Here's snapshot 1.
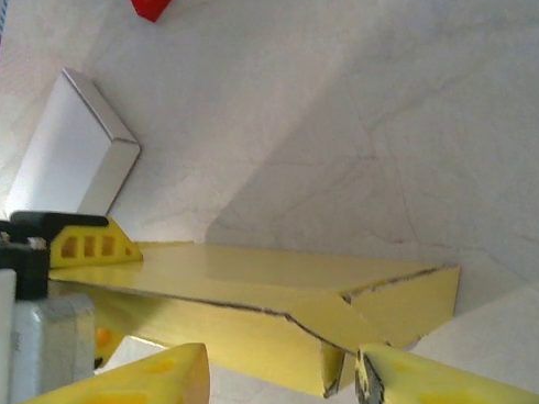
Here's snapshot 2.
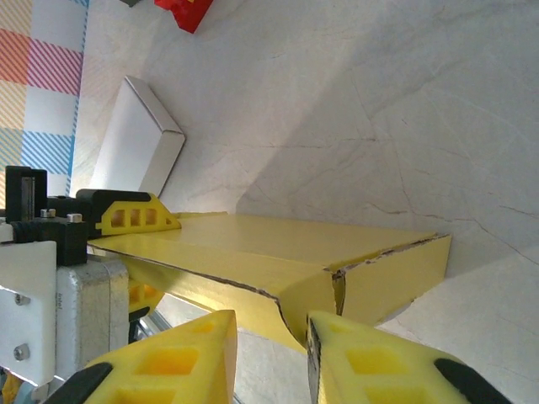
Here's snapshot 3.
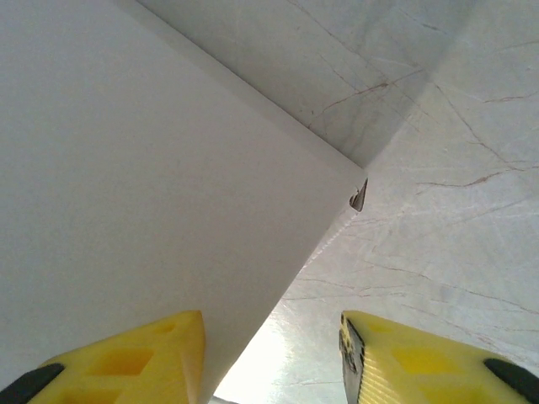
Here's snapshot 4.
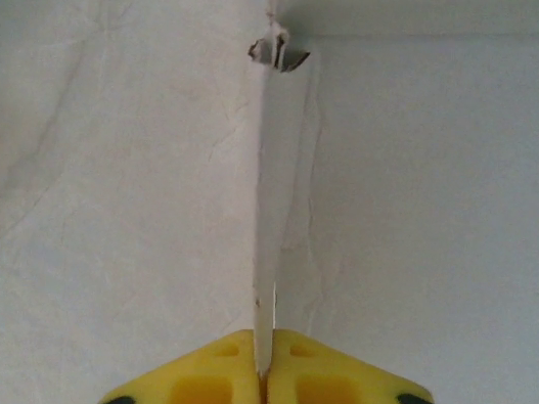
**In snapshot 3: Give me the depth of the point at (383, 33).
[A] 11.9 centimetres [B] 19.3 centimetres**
[A] 11.9 centimetres

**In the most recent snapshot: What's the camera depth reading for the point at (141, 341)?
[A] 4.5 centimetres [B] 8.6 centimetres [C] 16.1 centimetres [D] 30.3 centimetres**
[C] 16.1 centimetres

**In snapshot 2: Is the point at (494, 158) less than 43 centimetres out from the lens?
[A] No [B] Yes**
[B] Yes

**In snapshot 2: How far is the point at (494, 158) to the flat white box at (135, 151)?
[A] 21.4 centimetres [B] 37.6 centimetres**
[B] 37.6 centimetres

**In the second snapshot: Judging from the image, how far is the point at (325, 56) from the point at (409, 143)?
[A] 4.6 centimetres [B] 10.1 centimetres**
[B] 10.1 centimetres

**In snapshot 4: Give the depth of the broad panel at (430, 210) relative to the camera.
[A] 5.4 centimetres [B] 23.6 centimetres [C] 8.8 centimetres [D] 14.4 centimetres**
[D] 14.4 centimetres

